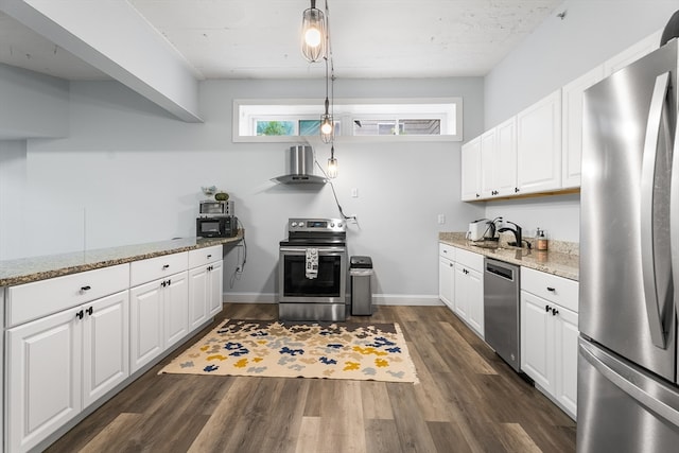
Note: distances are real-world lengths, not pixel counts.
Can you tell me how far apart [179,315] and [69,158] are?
10.1ft

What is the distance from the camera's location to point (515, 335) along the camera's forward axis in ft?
6.97

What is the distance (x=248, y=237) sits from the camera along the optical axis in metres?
4.01

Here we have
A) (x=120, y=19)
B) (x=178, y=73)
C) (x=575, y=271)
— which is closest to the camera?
(x=575, y=271)

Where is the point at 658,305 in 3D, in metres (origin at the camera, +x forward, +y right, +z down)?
(0.86, 0.90, 0.22)

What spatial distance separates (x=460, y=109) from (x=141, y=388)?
4.27m

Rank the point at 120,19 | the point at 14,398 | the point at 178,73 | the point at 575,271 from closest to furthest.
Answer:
the point at 14,398 < the point at 575,271 < the point at 120,19 < the point at 178,73

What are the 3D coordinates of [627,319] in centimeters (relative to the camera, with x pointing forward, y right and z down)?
(98, 92, 30)

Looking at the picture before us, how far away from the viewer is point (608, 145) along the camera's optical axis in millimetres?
1053

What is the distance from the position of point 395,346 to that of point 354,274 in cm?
104

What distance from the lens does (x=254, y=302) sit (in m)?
4.00

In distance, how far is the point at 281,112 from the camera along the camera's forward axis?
410 cm

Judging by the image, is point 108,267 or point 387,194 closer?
point 108,267

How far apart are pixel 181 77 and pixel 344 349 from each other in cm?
346

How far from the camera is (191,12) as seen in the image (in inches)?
106

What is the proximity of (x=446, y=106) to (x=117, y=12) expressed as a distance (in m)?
3.54

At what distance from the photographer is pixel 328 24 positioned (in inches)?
107

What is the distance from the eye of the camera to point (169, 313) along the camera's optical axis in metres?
2.37

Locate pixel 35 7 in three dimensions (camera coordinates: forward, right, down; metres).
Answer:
(1.79, -1.78, -1.28)

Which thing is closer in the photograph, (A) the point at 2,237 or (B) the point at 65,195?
(A) the point at 2,237

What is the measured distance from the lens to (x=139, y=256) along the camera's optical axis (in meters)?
2.02

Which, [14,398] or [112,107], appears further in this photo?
[112,107]

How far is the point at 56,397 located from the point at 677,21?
9.73 feet
